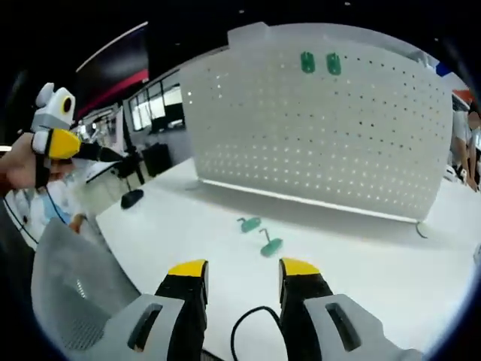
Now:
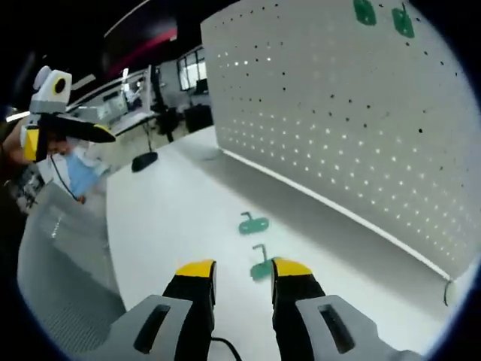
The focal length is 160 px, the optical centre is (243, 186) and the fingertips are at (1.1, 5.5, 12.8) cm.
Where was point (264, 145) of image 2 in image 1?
[241, 169]
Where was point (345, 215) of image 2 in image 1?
[328, 207]
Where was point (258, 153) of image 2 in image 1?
[236, 176]
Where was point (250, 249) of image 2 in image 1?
[254, 237]
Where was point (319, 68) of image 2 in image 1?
[278, 109]
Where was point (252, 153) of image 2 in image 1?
[231, 177]
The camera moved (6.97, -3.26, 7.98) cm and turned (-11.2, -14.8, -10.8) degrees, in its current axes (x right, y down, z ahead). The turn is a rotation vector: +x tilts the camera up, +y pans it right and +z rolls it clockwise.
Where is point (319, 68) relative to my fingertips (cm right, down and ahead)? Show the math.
Same point in image 1: (278, 109)
Lens distortion: too large to triangulate
Estimated depth ~ 14.8 cm
Right of the camera ~ 10.0 cm
Down from the camera ~ -15.3 cm
Offset = (right, down, depth) - fingertips = (10.0, -15.3, 14.8) - (1.1, 5.5, 12.8) = (8.9, -20.8, 2.0) cm
Is that point where the fingertips would close? no
